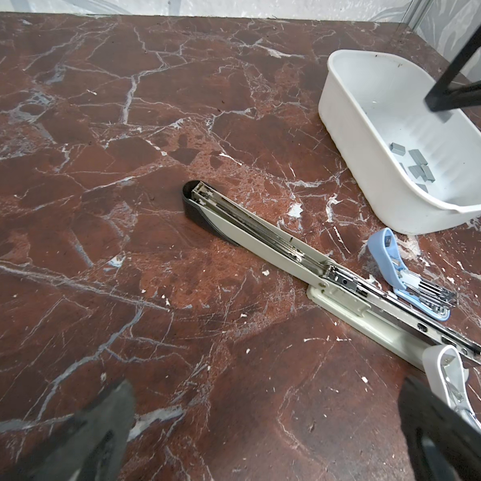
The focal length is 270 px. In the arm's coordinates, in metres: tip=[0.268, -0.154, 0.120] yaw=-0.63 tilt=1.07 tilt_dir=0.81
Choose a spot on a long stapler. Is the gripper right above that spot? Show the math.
Long stapler: pixel (298, 249)
Where the gripper would land: (226, 413)
Error right in the picture: about 0.052 m
Error up in the picture: about 0.114 m
Picture right, in the arm's axes = (cos(yaw), sin(yaw)) = (cos(-0.63), sin(-0.63)) = (0.808, -0.589)
Picture up, in the arm's axes = (-sin(yaw), cos(yaw)) = (0.589, 0.808)
Move = error right * picture right + error up * picture up = 0.052 * (0.808, -0.589) + 0.114 * (0.589, 0.808) = (0.109, 0.061) m
Goal = tip + move = (0.268, -0.154) + (0.109, 0.061) = (0.377, -0.093) m
Length of the move = sqrt(0.109^2 + 0.061^2) = 0.125 m
Lined up (within 0.02 m)? 0.125 >= 0.02, so no
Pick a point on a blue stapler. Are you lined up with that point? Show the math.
Blue stapler: pixel (397, 271)
Where the gripper would land: (226, 413)
Error right in the picture: about 0.152 m
Error up in the picture: about 0.106 m
Picture right, in the arm's axes = (cos(yaw), sin(yaw)) = (cos(-0.63), sin(-0.63)) = (0.808, -0.589)
Picture up, in the arm's axes = (-sin(yaw), cos(yaw)) = (0.589, 0.808)
Move = error right * picture right + error up * picture up = 0.152 * (0.808, -0.589) + 0.106 * (0.589, 0.808) = (0.185, -0.004) m
Goal = tip + move = (0.268, -0.154) + (0.185, -0.004) = (0.453, -0.158) m
Length of the move = sqrt(0.185^2 + (-0.004)^2) = 0.185 m
Lined up (within 0.02 m)? 0.185 >= 0.02, so no
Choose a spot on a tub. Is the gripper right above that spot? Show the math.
Tub: pixel (339, 124)
Where the gripper would land: (226, 413)
Error right in the picture: about 0.115 m
Error up in the picture: about 0.282 m
Picture right, in the arm's axes = (cos(yaw), sin(yaw)) = (cos(-0.63), sin(-0.63)) = (0.808, -0.589)
Picture up, in the arm's axes = (-sin(yaw), cos(yaw)) = (0.589, 0.808)
Move = error right * picture right + error up * picture up = 0.115 * (0.808, -0.589) + 0.282 * (0.589, 0.808) = (0.259, 0.160) m
Goal = tip + move = (0.268, -0.154) + (0.259, 0.160) = (0.527, 0.006) m
Length of the move = sqrt(0.259^2 + 0.160^2) = 0.304 m
Lined up (within 0.02 m)? 0.304 >= 0.02, so no
